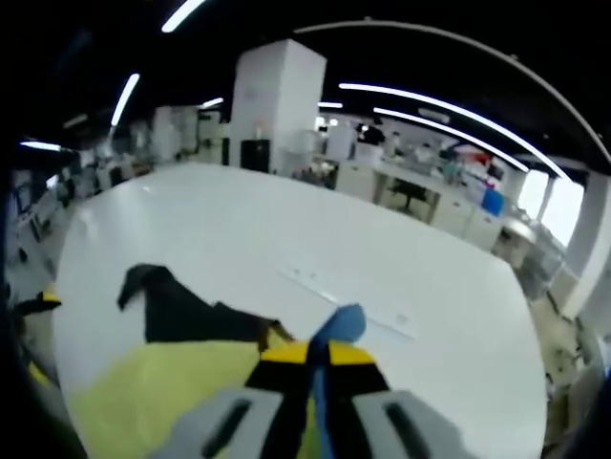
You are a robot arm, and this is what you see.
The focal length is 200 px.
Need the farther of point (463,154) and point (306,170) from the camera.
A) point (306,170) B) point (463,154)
B)
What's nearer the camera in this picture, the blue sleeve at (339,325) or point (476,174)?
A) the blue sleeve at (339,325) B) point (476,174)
A)
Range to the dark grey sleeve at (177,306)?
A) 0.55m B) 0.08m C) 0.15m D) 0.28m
D)
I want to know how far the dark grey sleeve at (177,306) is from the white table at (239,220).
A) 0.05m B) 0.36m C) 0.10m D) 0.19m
B)
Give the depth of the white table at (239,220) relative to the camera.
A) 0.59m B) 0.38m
A)
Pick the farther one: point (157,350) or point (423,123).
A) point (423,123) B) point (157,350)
A)
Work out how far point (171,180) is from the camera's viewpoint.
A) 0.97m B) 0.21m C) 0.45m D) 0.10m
A)
